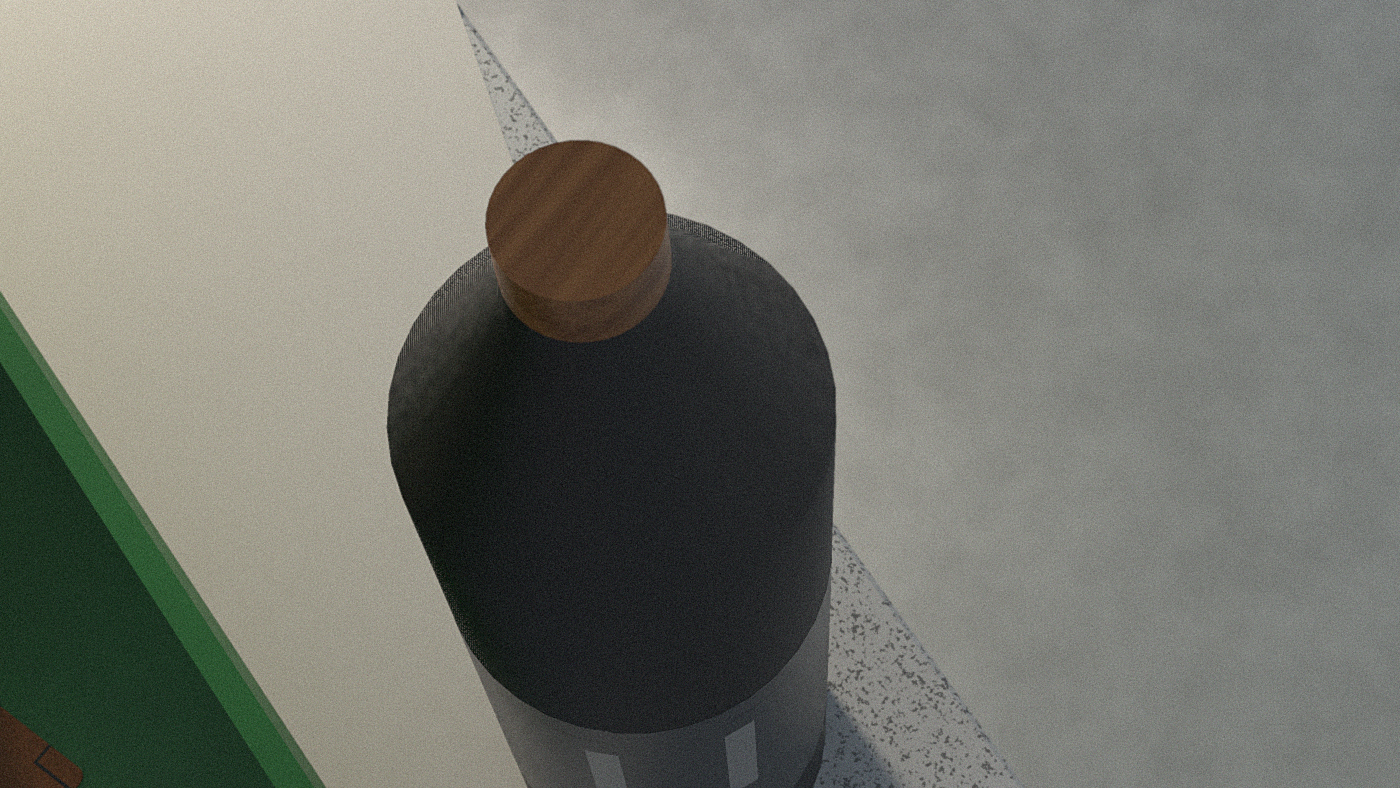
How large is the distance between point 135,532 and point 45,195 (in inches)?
8.41

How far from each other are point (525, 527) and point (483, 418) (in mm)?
23

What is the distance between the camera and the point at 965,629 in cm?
157.4

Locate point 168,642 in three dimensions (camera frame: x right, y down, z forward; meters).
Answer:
(-0.155, 0.072, 0.684)

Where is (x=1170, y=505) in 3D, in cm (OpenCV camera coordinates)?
(32.1, 7.6, 160.4)

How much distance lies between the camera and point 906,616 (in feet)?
5.183

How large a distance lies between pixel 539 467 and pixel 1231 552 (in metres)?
1.235

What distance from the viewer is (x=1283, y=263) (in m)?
1.674

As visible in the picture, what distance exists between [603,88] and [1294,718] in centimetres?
67.3

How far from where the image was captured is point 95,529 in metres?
0.700

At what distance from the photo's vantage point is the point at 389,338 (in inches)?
28.52

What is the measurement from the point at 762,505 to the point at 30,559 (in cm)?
33.4

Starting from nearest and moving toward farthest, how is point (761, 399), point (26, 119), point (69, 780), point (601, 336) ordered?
1. point (601, 336)
2. point (761, 399)
3. point (69, 780)
4. point (26, 119)

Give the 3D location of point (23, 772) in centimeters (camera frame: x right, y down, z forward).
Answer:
(-19.3, 10.8, 67.0)

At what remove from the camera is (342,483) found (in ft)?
2.315

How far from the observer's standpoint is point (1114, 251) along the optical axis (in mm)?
1683

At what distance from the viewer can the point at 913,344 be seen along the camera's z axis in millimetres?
1660

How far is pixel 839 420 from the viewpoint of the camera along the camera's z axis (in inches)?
64.52

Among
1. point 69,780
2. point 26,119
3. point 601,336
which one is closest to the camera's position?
point 601,336

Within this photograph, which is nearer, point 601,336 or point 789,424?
point 601,336

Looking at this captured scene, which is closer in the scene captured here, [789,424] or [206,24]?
[789,424]

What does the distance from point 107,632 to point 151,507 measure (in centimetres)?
4.1
